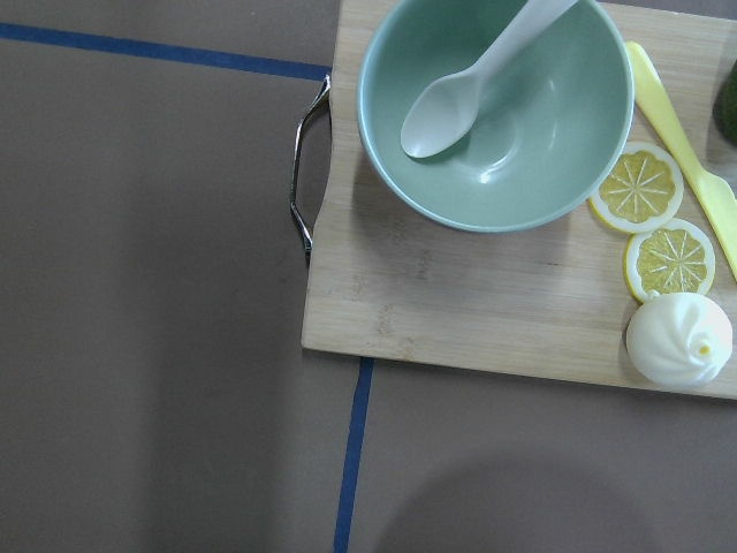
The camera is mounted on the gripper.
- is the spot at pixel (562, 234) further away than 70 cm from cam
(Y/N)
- N
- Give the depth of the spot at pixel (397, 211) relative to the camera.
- 33.9 cm
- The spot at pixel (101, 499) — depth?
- 35.1 cm
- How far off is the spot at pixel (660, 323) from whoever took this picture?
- 32.1 cm
